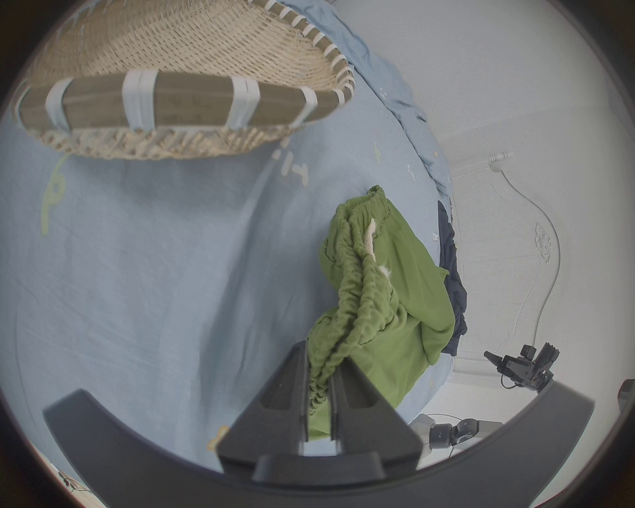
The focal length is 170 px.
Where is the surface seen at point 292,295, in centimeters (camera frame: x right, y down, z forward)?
(-2.0, 3.4, 13.9)

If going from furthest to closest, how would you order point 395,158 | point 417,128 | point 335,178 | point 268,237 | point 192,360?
1. point 417,128
2. point 395,158
3. point 335,178
4. point 268,237
5. point 192,360

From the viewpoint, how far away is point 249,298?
0.115 meters

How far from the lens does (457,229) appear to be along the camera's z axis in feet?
2.995

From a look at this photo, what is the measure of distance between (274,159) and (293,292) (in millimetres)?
116

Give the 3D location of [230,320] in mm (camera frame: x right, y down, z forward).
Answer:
(-59, 45, 104)

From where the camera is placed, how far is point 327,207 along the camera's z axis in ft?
0.579

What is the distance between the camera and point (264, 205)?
5.08 inches

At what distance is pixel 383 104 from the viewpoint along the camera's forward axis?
0.408 m

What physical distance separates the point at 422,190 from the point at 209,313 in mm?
605

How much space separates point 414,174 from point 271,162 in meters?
0.481

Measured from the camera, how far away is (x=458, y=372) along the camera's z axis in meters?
0.618

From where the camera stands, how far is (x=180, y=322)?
0.273ft

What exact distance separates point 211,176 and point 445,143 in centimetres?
200.9

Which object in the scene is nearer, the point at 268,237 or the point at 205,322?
the point at 205,322

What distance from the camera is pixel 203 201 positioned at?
0.327 ft

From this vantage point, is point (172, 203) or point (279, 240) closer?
point (172, 203)

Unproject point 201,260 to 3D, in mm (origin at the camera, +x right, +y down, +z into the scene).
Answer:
(-74, 4, 97)

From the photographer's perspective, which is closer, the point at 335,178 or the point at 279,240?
the point at 279,240

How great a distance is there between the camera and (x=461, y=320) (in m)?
0.462

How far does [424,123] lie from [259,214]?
2.772 ft

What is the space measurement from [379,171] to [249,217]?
25.7 centimetres

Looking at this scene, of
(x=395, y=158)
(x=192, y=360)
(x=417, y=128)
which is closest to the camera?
(x=192, y=360)
